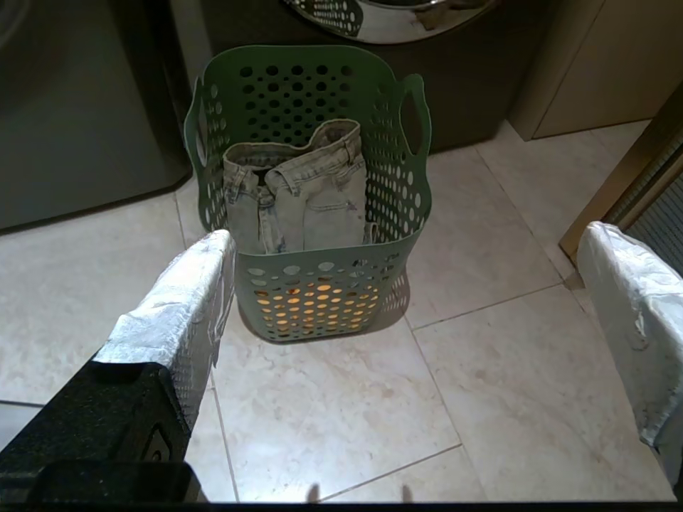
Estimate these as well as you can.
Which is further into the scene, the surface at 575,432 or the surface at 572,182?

The surface at 572,182.

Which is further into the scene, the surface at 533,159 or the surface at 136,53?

The surface at 533,159.

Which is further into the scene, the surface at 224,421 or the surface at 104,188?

The surface at 104,188.

